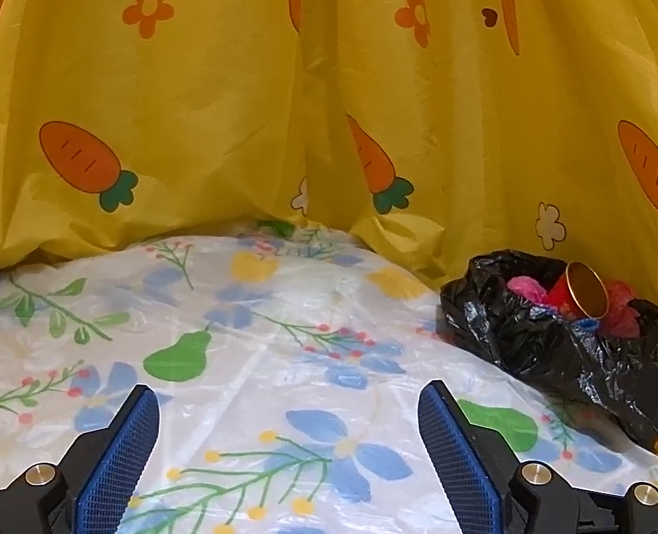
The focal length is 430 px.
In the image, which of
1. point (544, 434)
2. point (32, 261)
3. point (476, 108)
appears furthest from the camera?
point (476, 108)

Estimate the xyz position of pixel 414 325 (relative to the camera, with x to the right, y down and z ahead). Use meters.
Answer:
(0.096, 0.065, 0.466)

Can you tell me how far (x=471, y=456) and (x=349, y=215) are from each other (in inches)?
23.86

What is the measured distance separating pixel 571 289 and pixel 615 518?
1.320ft

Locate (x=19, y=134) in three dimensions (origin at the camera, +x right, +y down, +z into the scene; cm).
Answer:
(-37.1, -16.8, 39.3)

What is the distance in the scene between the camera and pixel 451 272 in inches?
25.26

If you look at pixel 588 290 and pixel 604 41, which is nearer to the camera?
pixel 604 41

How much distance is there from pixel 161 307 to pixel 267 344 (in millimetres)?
133

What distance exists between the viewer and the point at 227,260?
0.542 metres

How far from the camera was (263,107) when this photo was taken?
517mm

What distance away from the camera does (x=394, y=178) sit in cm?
58.6

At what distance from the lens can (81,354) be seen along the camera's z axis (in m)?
0.345

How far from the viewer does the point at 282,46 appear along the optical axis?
48.7cm

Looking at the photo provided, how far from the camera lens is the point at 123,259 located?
19.59 inches

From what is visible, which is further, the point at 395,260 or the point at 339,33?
the point at 395,260

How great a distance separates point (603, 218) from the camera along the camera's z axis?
1.568ft

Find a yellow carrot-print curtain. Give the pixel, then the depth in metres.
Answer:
[294, 50], 0.495 metres

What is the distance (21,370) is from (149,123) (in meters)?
0.352

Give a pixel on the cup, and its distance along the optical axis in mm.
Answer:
[581, 293], 409 mm
